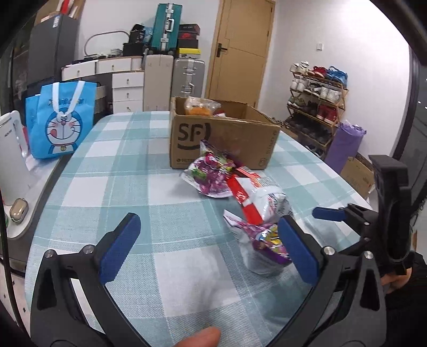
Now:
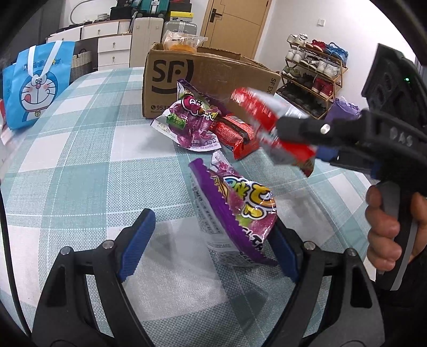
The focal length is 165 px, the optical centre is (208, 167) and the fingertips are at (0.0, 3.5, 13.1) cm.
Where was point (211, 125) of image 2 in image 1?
[226, 177]
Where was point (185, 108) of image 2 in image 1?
[206, 164]
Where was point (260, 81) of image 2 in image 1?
[264, 135]
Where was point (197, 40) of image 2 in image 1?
[212, 106]
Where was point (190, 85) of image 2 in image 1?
[209, 144]
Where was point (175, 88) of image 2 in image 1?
[196, 145]
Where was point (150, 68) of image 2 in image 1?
[176, 130]
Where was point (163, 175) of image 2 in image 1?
[192, 216]
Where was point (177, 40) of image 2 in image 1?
[197, 106]
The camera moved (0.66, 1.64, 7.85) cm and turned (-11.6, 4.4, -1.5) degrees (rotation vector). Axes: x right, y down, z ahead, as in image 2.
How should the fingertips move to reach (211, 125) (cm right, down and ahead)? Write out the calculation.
Same point in image 1: (226, 177)
Lens distortion: small
With the camera's turn undone = (226, 177) rotated by (11.6, -4.4, 1.5) degrees = (213, 144)
Disparity in y = 144 - 125 = 19 px
Pixels from centre = 144 - 167 = -23 px
Depth = (focal length * move down - pixels from centre * move ahead) / disparity = (165 * 1.64 - (-23) * 7.85) / 19 = (270.6 - (-180.55)) / 19 = 451.15 / 19 = 23.7 cm
Right of the camera = (x - centre x) * depth / focal length = (211 - 208) * 23.7 / 165 = 0.4 cm
Down from the camera = (y - centre y) * depth / focal length = (125 - 167) * 23.7 / 165 = -6.0 cm
Offset = (right, down, depth) - fingertips = (0.4, -6.0, 23.7) - (0.0, 3.5, 13.1) = (0.4, -9.5, 10.6) cm
Between the fingers? no
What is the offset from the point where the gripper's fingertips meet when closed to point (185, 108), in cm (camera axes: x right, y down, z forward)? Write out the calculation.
Same point in image 1: (206, 164)
Lens distortion: too large to triangulate
Depth by eye: about 22.9 cm
Right of the camera: about -3.5 cm
Down from the camera: about -8.7 cm
Offset = (right, down, depth) - fingertips = (-3.5, -8.7, 22.9) - (0.0, 3.5, 13.1) = (-3.5, -12.2, 9.8) cm
Between the fingers? no
